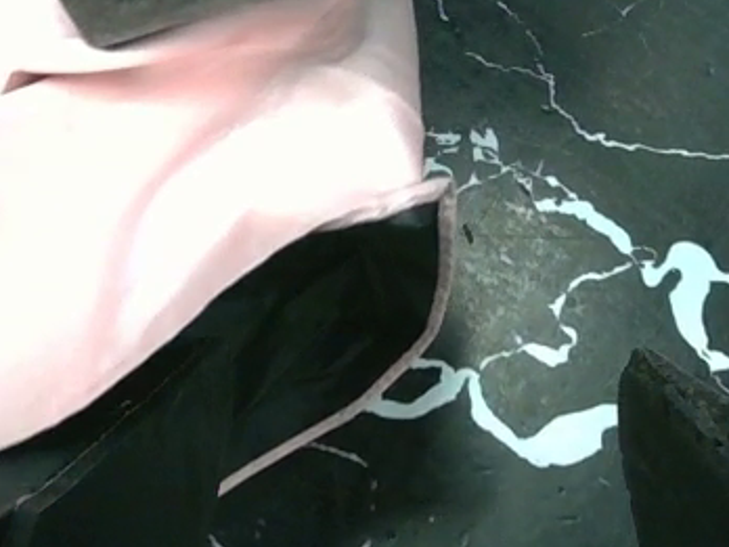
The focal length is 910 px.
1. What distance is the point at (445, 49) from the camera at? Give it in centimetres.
20.1
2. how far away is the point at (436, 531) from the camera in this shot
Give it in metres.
0.204
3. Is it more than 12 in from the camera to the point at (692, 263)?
No.
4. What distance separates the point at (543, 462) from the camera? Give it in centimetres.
20.7
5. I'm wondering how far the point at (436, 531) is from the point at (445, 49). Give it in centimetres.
10.8
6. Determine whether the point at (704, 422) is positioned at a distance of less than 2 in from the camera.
No.
